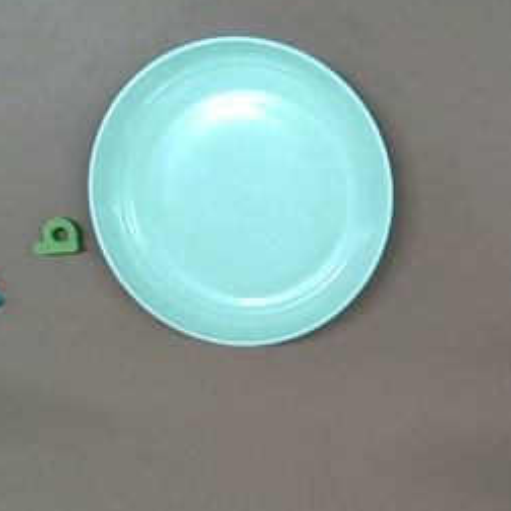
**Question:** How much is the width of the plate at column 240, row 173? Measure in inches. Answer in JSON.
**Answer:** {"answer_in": 7.8}

